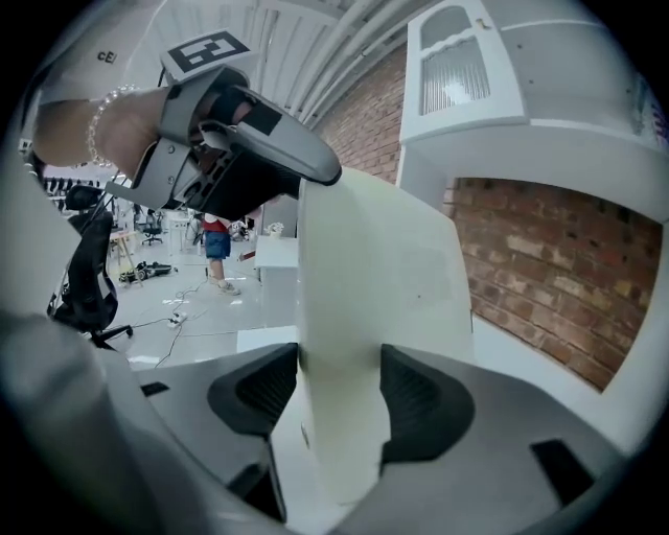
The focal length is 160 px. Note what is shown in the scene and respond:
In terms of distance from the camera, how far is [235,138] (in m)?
0.078

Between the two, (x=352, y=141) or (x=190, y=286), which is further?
(x=190, y=286)

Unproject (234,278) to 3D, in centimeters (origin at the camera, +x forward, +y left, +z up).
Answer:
(214.5, 153.5, -13.2)

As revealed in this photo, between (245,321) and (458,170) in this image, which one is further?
(245,321)

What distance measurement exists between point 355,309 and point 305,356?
0.044 m

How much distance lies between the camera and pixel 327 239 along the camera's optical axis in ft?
0.339

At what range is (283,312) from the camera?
98.3cm

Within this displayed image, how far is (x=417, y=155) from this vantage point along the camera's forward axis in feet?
1.176

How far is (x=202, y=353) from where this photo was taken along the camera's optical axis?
89.5 centimetres

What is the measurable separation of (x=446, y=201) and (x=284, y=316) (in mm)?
1075

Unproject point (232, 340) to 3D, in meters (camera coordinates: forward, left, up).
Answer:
(1.123, 0.870, -0.591)

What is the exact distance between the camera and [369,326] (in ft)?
0.346

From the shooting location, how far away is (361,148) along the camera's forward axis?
99.1 cm

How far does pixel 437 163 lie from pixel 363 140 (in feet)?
2.834

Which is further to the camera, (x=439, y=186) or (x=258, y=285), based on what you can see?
(x=258, y=285)

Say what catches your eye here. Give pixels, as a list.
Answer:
- board (377, 281)

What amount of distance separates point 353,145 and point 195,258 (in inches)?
122.64

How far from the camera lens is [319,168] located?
3.99 inches
